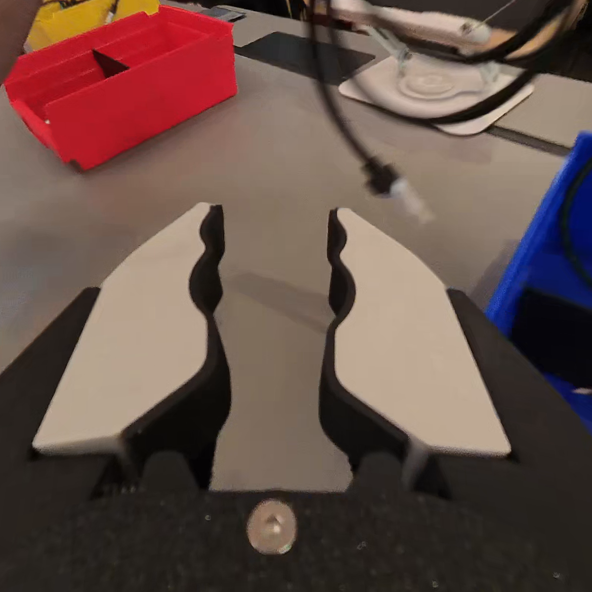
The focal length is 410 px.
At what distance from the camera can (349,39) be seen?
27.49 inches

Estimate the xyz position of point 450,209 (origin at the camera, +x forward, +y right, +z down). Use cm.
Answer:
(41.0, 15.5, -9.1)

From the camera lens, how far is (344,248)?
10.5 centimetres

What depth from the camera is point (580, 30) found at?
184.8 centimetres

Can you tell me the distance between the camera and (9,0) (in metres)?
0.22

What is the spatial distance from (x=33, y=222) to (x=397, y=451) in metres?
0.53

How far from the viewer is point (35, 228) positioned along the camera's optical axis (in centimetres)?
45.9

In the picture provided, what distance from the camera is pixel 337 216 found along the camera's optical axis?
118 millimetres

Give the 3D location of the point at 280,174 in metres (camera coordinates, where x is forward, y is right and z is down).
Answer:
(0.474, -0.019, -0.148)

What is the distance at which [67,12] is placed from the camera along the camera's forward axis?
78.3cm

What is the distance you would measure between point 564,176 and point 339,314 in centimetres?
27.1

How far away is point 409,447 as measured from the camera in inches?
2.64

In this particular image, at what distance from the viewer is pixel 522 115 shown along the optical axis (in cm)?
49.4

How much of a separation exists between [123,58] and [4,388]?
0.74m

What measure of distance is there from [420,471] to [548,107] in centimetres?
58.8

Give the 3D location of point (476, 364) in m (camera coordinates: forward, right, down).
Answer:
(0.079, 0.033, 0.012)
